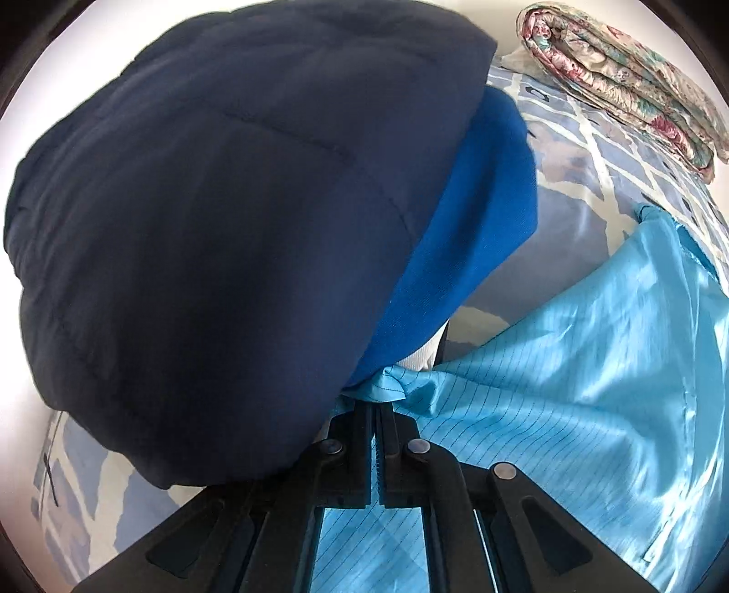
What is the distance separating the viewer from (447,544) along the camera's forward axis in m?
0.038

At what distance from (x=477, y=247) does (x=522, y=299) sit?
10.3 cm

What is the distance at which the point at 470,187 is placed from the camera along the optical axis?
8.2cm

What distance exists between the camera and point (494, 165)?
8.1 centimetres

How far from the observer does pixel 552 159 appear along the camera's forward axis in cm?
23.5

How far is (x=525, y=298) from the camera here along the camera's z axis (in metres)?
0.164

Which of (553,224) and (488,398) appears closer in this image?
(488,398)

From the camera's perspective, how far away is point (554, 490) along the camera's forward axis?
0.106 metres

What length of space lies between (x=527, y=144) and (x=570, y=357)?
11.8 cm

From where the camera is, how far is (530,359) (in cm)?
13.3

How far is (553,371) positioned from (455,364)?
60mm

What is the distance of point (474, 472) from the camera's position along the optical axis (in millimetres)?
64

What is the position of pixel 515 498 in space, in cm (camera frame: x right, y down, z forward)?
(3.4, 4.2, 4.8)

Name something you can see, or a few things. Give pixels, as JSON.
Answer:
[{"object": "folded navy quilted coat", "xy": [219, 219]}]

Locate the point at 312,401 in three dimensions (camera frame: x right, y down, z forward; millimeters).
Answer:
(-13, 20, 62)

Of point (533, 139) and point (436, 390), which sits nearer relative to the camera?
point (436, 390)

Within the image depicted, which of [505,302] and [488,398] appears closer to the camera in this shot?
[488,398]

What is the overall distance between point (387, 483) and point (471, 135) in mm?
114
